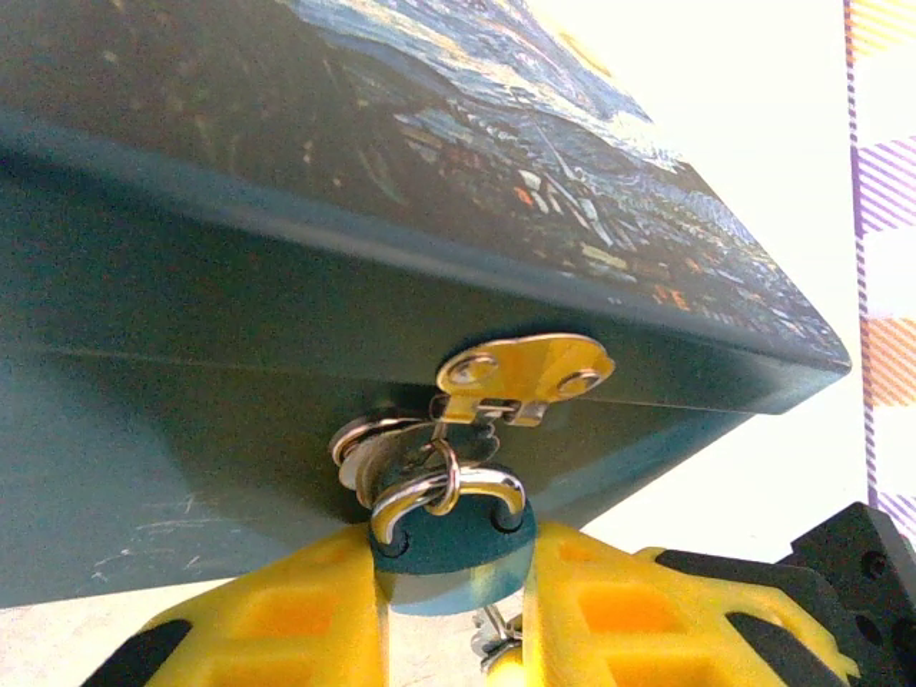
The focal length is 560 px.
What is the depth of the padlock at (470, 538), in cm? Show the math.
Real size ≈ 2.4 cm
Endpoints: (372, 553), (536, 528)
Size in the image = √((536 − 372)² + (553 − 528)²) = 166 px
Distance from the camera = focal length × real size / size in the image = 560 × 2.4 / 166 = 8.1 cm
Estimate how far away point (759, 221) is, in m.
0.385
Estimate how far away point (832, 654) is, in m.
0.112
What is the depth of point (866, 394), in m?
0.572
